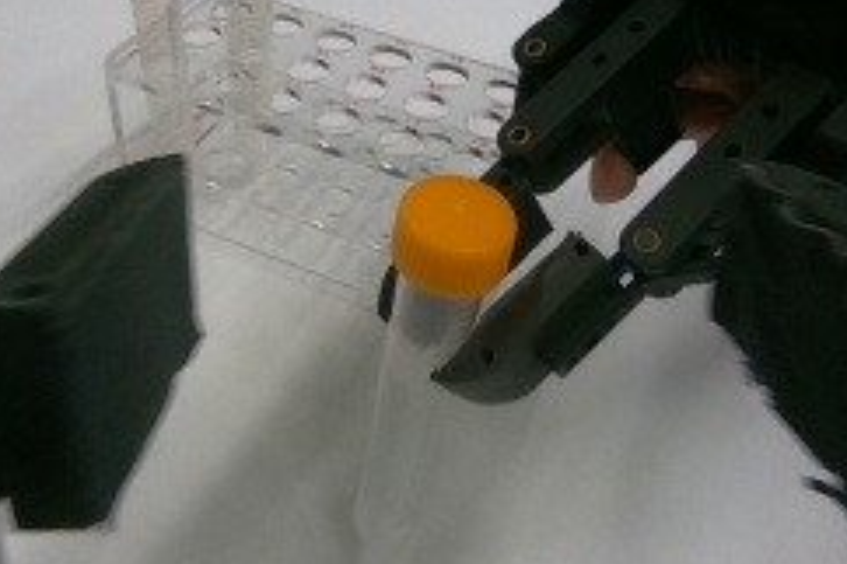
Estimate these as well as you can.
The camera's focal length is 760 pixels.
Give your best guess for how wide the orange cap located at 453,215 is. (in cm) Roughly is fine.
2 centimetres
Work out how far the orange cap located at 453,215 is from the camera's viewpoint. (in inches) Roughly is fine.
5 inches
